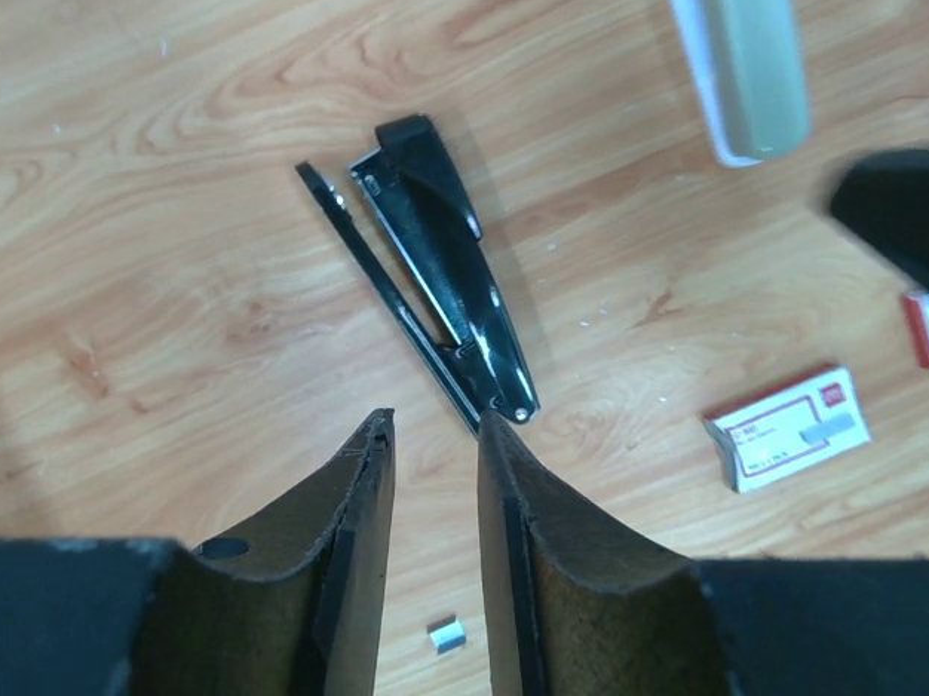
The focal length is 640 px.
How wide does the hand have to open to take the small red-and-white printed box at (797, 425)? That'd be about 4 centimetres.
